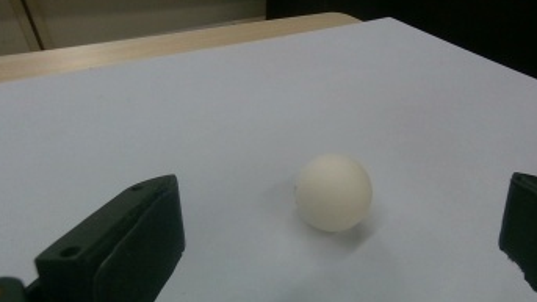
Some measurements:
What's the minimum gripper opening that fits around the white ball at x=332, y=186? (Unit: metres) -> About 0.04 m.
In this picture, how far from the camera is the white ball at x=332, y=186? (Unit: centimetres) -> About 16 cm.
